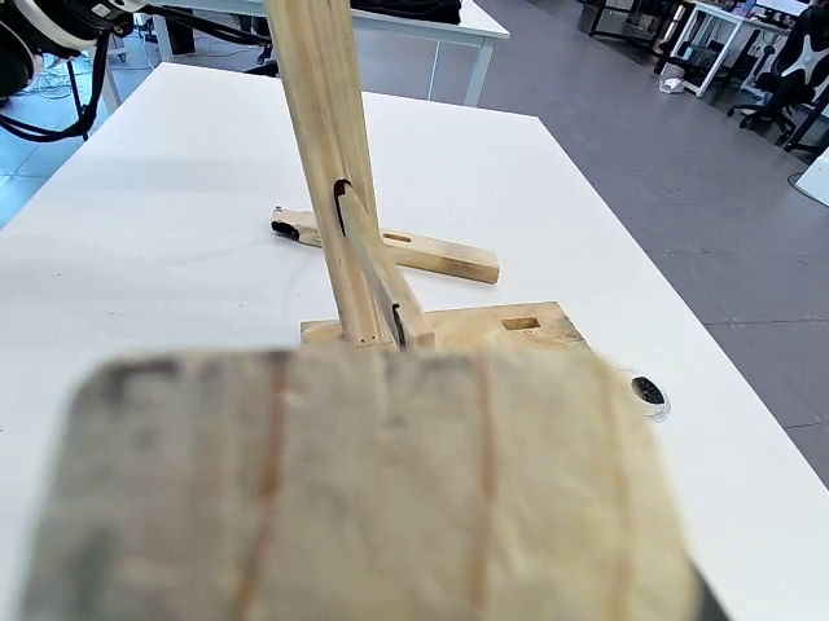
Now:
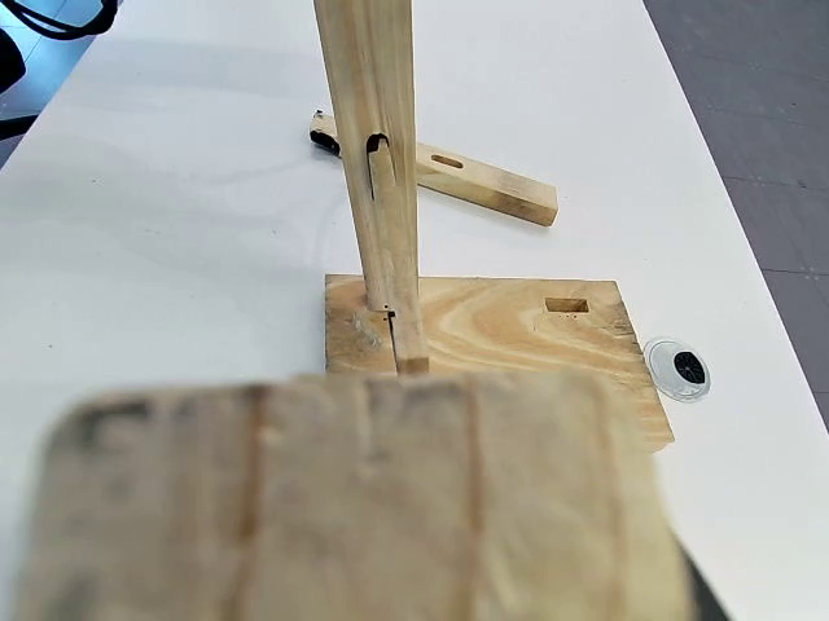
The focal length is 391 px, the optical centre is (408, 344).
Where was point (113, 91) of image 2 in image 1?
[80, 198]
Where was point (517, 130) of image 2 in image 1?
[454, 211]
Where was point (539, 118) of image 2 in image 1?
[471, 201]
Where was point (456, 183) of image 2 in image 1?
[407, 253]
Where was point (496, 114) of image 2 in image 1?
[435, 200]
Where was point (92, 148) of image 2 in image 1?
[56, 245]
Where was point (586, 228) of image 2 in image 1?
[527, 282]
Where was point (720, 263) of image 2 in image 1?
[648, 300]
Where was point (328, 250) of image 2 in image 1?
[293, 316]
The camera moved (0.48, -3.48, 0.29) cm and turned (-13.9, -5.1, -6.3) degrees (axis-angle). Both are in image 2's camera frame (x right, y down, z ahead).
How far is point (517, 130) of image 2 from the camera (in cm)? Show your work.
Match in image 1: (454, 211)
Lens distortion: small
With the camera's turn undone = (454, 211) rotated by (13.9, 5.1, 6.3) degrees = (520, 99)
Disparity in y = 99 - 130 = -31 px
Pixels from centre = 99 - 344 = -245 px
Depth = (focal length * move down - pixels from centre * move ahead) / disparity = (391 * (-3.48) - (-245) * 0.29) / (-31) = (-1360.68 - (-71.05)) / (-31) = -1289.63 / (-31) = 41.6 cm
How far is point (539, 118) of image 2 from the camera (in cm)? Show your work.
Match in image 1: (471, 201)
Lens distortion: small
With the camera's turn undone = (471, 201) rotated by (13.9, 5.1, 6.3) degrees = (542, 87)
Disparity in y = 87 - 118 = -31 px
Pixels from centre = 87 - 344 = -257 px
Depth = (focal length * move down - pixels from centre * move ahead) / disparity = (391 * (-3.48) - (-257) * 0.29) / (-31) = (-1360.68 - (-74.53)) / (-31) = -1286.15 / (-31) = 41.5 cm
